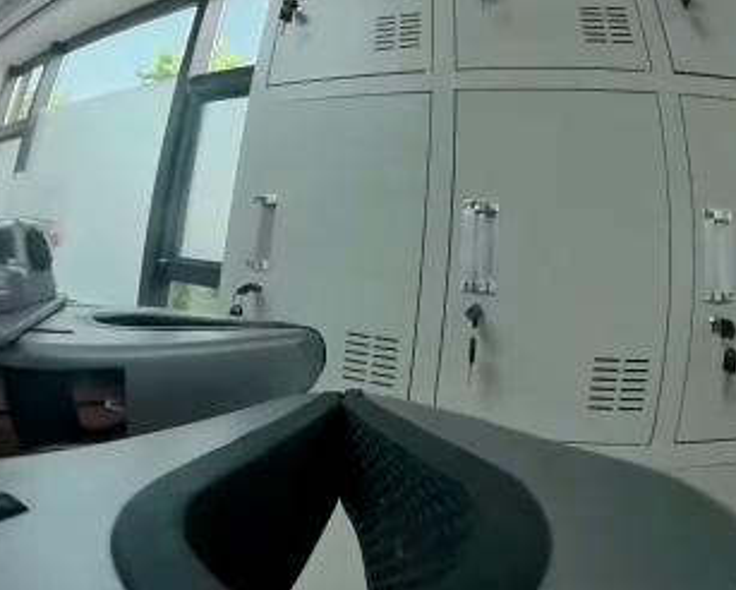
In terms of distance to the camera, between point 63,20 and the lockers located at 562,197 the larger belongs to point 63,20.
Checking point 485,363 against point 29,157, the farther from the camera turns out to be point 29,157.
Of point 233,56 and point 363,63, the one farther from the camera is point 233,56.
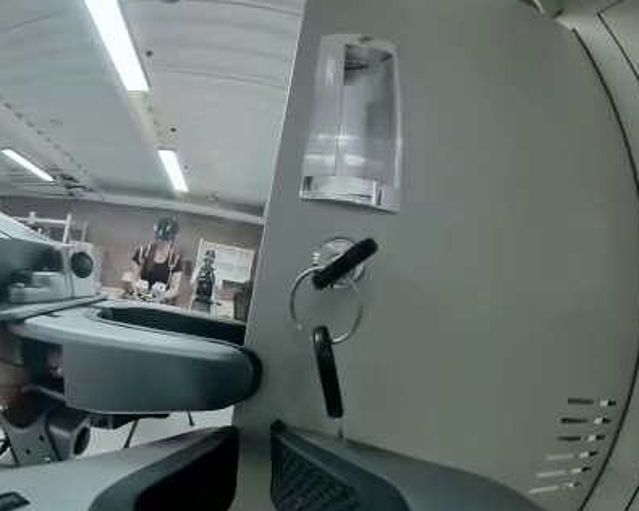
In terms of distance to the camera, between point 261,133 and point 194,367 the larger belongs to point 261,133.
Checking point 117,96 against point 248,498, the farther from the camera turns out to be point 117,96.
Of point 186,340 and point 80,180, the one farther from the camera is point 80,180.
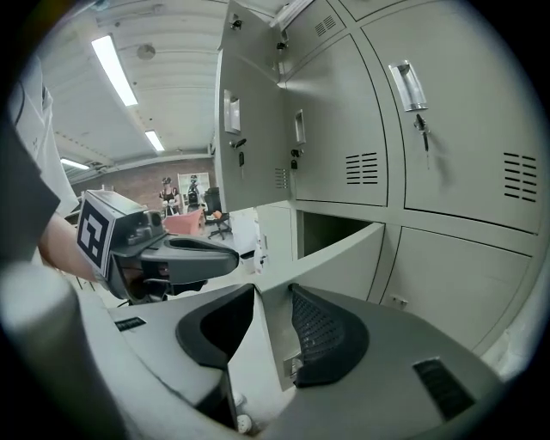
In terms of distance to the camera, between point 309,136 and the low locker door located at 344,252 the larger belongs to point 309,136.
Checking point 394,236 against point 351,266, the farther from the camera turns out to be point 394,236.
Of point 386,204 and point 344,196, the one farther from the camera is point 344,196.
